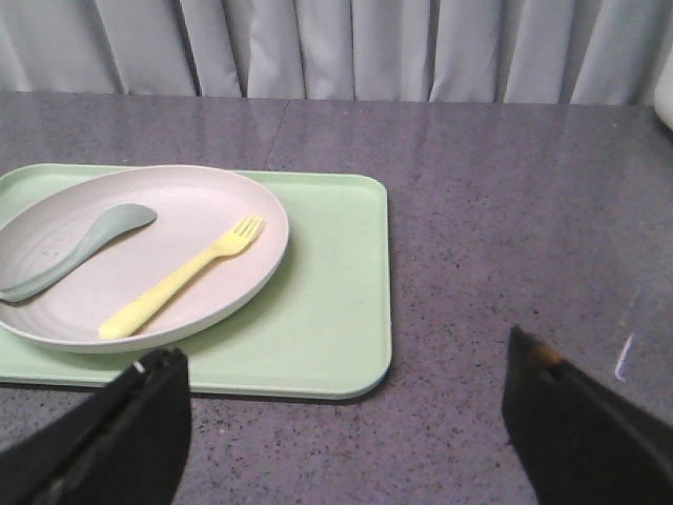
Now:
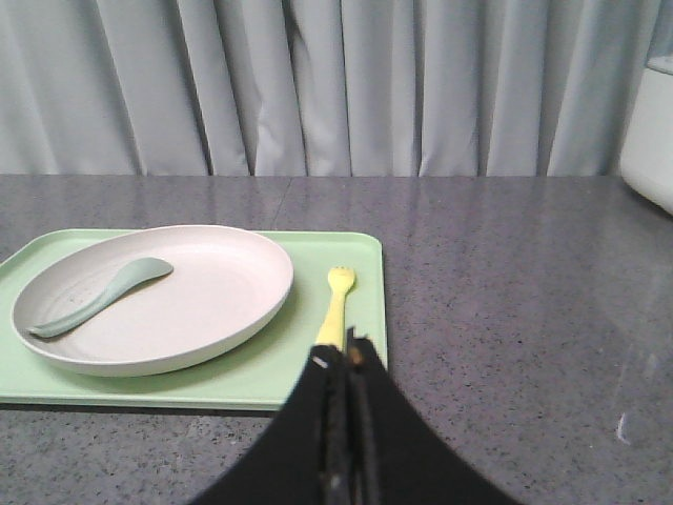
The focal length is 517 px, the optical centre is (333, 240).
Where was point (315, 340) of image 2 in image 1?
[313, 308]
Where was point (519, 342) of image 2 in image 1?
[535, 312]
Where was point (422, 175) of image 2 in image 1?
[433, 100]
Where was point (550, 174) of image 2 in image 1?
[574, 102]
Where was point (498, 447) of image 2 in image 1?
[510, 443]
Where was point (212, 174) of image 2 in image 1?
[201, 94]
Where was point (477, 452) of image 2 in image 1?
[487, 449]
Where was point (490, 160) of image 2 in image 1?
[509, 84]
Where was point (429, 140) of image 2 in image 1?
[443, 60]
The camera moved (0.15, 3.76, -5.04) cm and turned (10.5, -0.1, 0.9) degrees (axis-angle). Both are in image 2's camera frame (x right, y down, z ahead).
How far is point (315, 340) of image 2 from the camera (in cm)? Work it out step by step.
Same point in image 1: (313, 308)
Lens distortion: small
Corrected for the turn = (313, 308) rotated by (-10.5, 0.1, -0.9) degrees = (315, 408)
Shift in y = 408 - 340 = 68 px
Pixels from centre = 408 - 240 = 168 px
Depth = (focal length × move down - pixels from centre × move ahead) / shift = (517 × 3.76 - 168 × (-5.04)) / 68 = (1943.92 - (-846.72)) / 68 = 2790.64 / 68 = 41.0 cm
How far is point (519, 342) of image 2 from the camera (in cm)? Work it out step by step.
Same point in image 1: (535, 312)
Lens distortion: small
Corrected for the turn = (535, 312) rotated by (-10.5, 0.1, -0.9) degrees = (547, 409)
Shift in y = 409 - 342 = 67 px
Pixels from centre = 409 - 240 = 169 px
Depth = (focal length × move down - pixels from centre × move ahead) / shift = (517 × 3.76 - 169 × (-5.04)) / 67 = (1943.92 - (-851.76)) / 67 = 2795.68 / 67 = 41.7 cm
